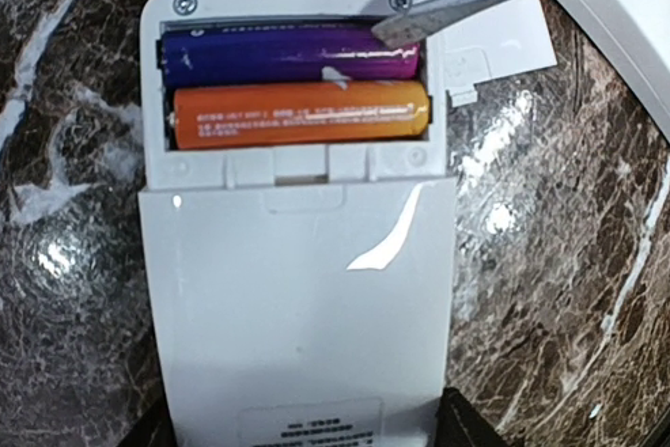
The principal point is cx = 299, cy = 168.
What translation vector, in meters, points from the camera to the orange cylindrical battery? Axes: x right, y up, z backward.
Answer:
(0.005, 0.009, -0.075)
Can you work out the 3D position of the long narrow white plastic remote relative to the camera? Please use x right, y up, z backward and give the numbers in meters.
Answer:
(0.083, 0.038, -0.087)
